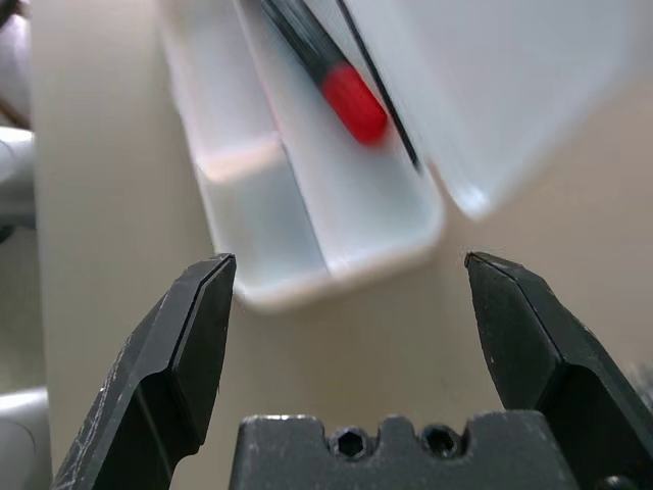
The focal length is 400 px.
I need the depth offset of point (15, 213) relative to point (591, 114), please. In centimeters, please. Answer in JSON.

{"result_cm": 18.3}

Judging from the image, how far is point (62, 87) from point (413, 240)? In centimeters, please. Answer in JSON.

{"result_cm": 18.3}

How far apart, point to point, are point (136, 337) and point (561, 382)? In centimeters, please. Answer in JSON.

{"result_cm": 8.4}

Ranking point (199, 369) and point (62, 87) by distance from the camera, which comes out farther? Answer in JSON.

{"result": "point (62, 87)"}

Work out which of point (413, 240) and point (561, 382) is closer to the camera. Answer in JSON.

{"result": "point (561, 382)"}

